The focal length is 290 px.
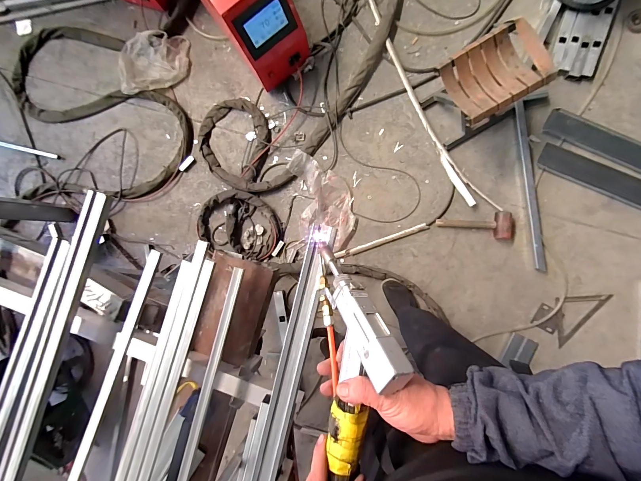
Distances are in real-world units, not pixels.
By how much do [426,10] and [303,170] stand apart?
0.859m

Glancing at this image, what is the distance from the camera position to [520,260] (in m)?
1.185

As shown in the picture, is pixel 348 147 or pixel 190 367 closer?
pixel 190 367

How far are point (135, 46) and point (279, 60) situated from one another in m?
0.713

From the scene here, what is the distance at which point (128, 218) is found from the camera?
1379 mm

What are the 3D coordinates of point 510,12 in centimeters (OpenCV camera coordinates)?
(78.3, -94.0, 119.7)

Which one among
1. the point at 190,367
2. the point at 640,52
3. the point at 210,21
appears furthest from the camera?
the point at 210,21

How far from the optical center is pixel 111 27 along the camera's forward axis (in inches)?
55.25

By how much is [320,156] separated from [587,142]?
105.6cm

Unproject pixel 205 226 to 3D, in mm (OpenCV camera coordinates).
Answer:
(-525, -62, 1329)

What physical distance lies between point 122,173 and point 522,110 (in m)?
1.769

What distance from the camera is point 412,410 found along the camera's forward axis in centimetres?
30.6

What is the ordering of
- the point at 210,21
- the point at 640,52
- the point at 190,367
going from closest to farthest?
the point at 190,367, the point at 640,52, the point at 210,21

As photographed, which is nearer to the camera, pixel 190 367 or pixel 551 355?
pixel 190 367

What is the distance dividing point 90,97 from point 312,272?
5.369 ft

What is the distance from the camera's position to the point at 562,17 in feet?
3.803

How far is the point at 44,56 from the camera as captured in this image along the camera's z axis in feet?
4.702

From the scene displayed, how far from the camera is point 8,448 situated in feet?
1.933

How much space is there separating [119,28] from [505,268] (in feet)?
6.855

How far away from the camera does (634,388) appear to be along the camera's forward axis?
0.851ft

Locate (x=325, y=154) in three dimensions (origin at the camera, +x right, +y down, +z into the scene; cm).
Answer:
(2.4, -38.5, 129.4)

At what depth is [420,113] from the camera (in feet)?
4.040
